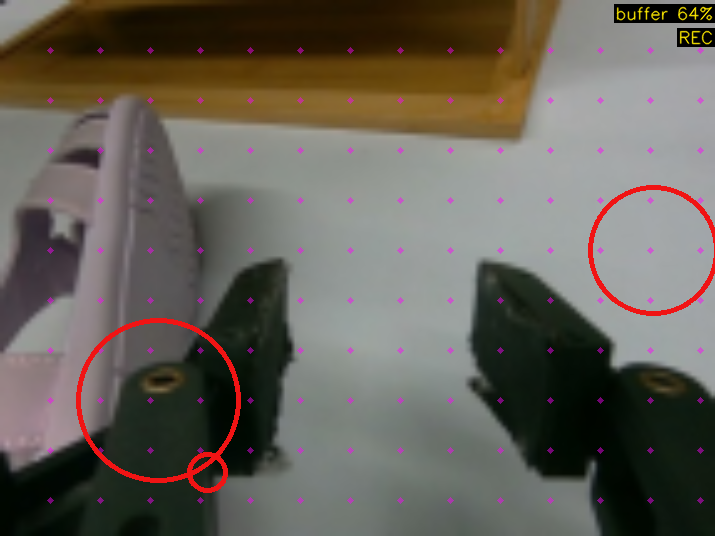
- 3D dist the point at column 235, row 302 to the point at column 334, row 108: 185 mm
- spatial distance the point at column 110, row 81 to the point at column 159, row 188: 234 mm
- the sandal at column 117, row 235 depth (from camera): 126 mm
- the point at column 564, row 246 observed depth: 174 mm
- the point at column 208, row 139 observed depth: 266 mm
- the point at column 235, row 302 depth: 83 mm
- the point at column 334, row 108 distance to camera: 246 mm
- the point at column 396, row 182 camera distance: 213 mm
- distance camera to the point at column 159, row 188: 156 mm
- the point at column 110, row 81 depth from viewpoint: 334 mm
